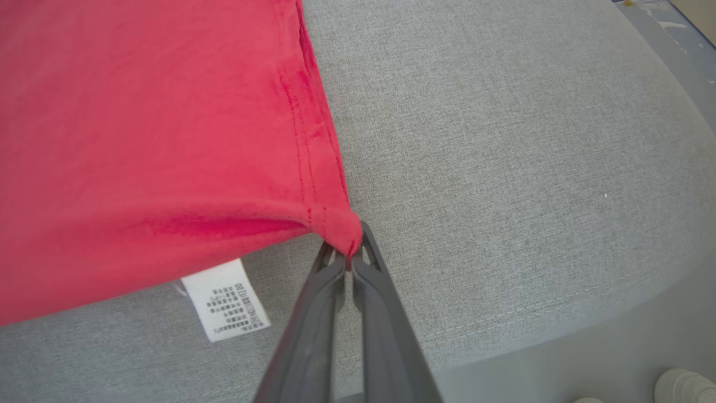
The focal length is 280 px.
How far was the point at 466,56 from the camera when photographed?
0.605ft

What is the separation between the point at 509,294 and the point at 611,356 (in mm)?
646

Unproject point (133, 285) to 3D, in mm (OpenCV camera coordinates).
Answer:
(-123, 35, 146)

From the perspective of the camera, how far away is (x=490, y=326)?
0.492ft

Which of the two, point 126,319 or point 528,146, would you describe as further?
point 528,146

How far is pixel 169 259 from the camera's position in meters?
0.145

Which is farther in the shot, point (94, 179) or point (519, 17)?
point (519, 17)

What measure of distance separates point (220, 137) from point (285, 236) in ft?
0.251

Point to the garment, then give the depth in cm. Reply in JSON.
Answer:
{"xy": [139, 140], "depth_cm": 16.6}

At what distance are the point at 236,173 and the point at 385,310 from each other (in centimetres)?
13.2

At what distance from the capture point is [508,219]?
0.161 m

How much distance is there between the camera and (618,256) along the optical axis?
0.522 ft

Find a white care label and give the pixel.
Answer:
[226, 300]

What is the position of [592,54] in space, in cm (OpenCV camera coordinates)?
(17.2, -12.4, 19.2)

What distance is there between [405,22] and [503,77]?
79 millimetres

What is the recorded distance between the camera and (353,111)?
17.1 cm

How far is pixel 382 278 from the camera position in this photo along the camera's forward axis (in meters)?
0.076

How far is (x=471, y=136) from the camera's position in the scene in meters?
0.169

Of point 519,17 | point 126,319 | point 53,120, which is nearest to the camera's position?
point 126,319
